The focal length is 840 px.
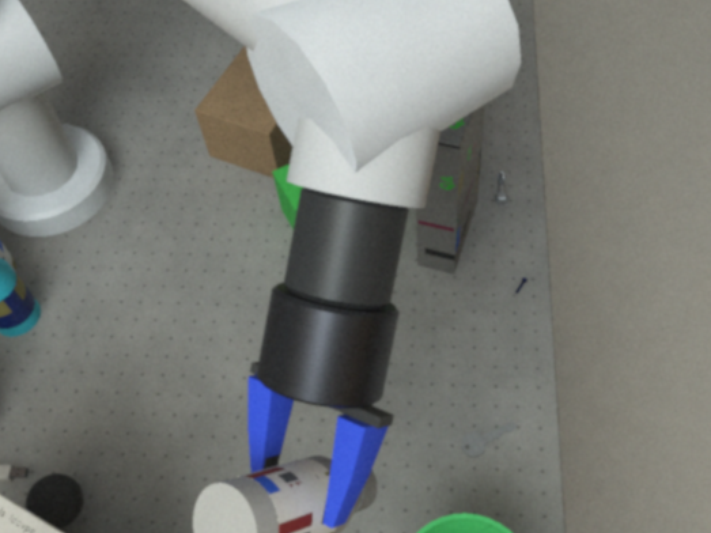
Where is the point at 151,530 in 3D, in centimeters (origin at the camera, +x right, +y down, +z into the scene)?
(-16.1, 20.9, 67.8)

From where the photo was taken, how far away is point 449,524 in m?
0.570

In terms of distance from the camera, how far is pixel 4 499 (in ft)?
1.606

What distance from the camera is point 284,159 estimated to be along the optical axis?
2.809 ft

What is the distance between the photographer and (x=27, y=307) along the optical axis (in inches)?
30.36

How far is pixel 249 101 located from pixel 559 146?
1.078m

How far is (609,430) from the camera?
141.5 centimetres

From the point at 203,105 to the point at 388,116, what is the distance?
0.484 m

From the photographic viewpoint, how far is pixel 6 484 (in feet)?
2.324

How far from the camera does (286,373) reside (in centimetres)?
41.8

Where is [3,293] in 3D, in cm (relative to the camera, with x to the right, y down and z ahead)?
(-30.2, 2.2, 73.5)

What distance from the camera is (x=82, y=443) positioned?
0.723m
